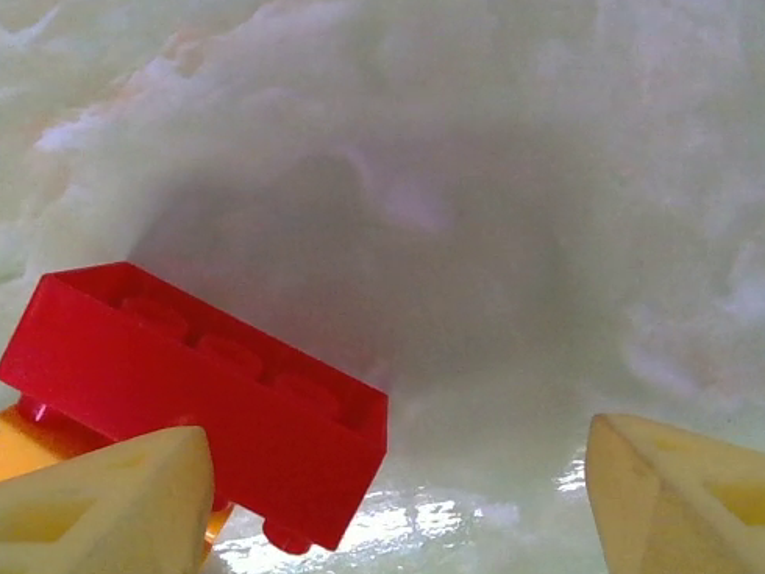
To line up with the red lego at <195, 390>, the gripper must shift left.
